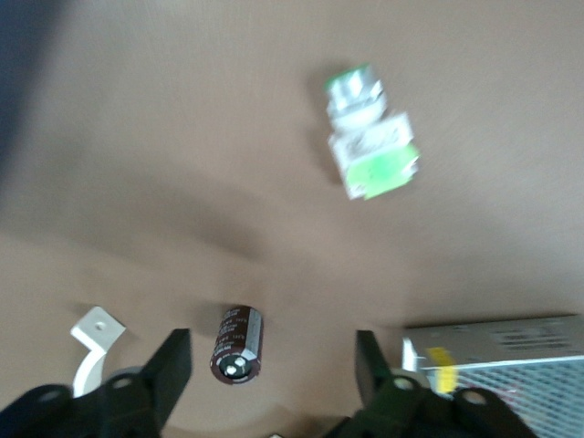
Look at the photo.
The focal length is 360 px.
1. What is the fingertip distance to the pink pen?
I can't answer that: there isn't a pink pen in the photo.
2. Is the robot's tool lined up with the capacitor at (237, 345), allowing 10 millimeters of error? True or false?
False
